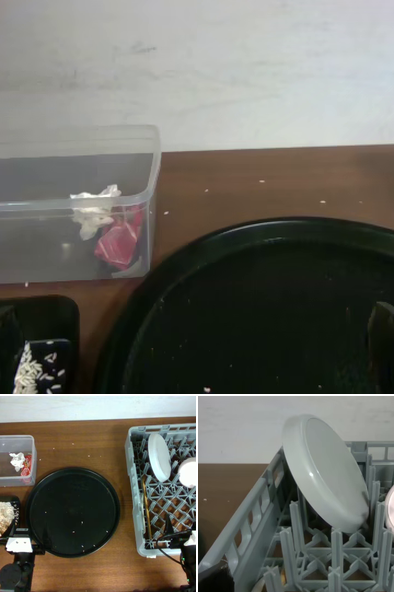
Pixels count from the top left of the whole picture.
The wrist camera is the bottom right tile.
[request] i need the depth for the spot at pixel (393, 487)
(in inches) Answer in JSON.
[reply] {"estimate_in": 11.4}
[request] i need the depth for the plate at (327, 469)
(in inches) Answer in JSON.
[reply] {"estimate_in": 11.2}
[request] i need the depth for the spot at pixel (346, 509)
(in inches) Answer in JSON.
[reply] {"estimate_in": 11.1}
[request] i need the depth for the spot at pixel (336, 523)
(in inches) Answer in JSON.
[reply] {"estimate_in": 11.0}
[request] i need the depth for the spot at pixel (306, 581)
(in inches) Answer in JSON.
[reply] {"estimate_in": 11.2}
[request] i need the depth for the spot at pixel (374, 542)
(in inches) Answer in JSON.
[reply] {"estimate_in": 11.8}
